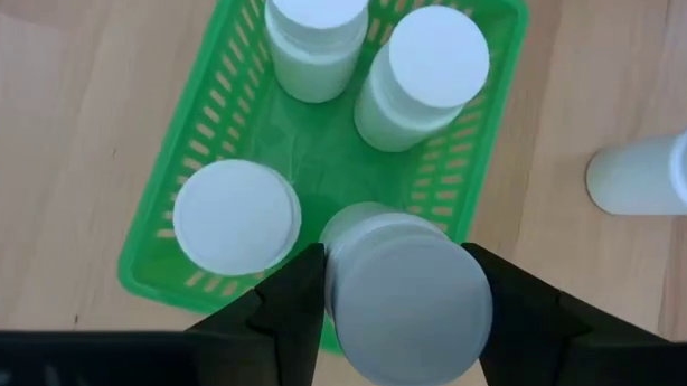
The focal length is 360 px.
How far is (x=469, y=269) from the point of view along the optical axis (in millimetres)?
77

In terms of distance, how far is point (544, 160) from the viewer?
7.99 inches

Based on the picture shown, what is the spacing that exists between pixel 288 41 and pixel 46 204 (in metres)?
0.140

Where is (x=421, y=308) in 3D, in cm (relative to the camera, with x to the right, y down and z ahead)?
(1.6, 2.4, 7.6)

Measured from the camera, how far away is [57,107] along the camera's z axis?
0.575ft

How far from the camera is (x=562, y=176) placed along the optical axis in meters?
0.204

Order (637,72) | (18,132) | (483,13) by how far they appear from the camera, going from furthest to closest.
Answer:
(637,72) > (18,132) > (483,13)

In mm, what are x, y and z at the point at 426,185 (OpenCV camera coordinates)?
(41, -4, 177)

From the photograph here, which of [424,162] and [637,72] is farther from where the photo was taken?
[637,72]

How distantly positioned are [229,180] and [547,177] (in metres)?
0.176

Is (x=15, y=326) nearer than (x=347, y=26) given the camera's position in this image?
No

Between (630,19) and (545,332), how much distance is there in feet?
0.810

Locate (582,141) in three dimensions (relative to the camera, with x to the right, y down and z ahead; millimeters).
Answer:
(139, -30, 207)

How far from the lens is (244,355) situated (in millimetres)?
49

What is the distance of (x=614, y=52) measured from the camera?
0.214 meters

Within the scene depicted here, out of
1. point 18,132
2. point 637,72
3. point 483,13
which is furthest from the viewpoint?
point 637,72

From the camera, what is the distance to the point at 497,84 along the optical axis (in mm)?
146

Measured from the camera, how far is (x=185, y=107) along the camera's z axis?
0.123 m

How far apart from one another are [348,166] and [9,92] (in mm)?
166

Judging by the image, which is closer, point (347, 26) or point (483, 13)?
point (347, 26)

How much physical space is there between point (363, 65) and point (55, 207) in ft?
0.545

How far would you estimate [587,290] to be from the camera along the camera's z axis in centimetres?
20.0

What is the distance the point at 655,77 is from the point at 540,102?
79 mm
